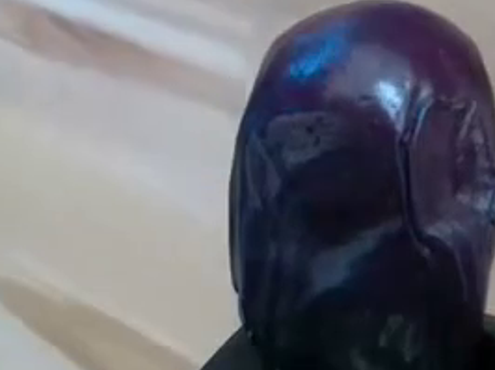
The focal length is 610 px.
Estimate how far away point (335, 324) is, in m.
0.08
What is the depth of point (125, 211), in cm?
20.7
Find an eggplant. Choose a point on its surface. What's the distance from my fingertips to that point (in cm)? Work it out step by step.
Where the fingertips would meet: pixel (360, 339), depth ≈ 10.9 cm
Eggplant: pixel (367, 188), depth ≈ 7.3 cm
Ahead = object depth - fingertip depth = 7.3 - 10.9 = -3.6 cm
Right of the fingertips ≈ -0.3 cm
Down from the fingertips ≈ -2.4 cm
Total distance = √(ahead² + right² + down²) = √((-3.6)² + (-0.3)² + (-2.4)²) = 4.3 cm
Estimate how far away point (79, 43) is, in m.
0.20
